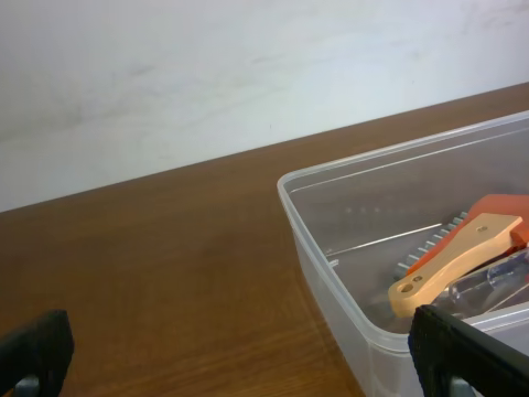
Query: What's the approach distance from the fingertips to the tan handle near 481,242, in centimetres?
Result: About 17.1 centimetres.
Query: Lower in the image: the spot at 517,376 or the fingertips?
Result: The spot at 517,376.
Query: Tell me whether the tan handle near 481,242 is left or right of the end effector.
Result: Right.
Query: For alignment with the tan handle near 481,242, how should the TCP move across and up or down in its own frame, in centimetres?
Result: 19.1 centimetres to the right, 8.4 centimetres down.
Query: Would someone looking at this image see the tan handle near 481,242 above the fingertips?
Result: Yes.
